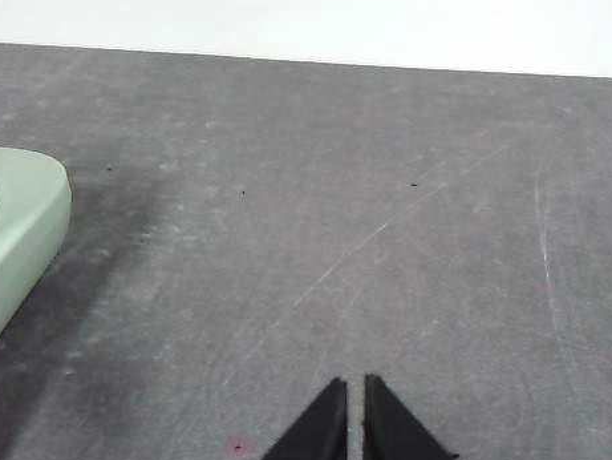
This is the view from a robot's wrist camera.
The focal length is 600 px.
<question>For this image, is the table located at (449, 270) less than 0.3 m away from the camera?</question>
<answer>no</answer>
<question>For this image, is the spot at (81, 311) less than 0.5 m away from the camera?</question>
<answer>yes</answer>
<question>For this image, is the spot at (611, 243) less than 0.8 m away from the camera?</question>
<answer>yes</answer>
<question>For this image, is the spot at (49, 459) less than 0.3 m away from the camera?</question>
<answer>yes</answer>
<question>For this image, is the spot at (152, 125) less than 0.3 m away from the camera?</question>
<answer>no</answer>
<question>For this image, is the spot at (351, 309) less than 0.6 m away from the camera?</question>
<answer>yes</answer>
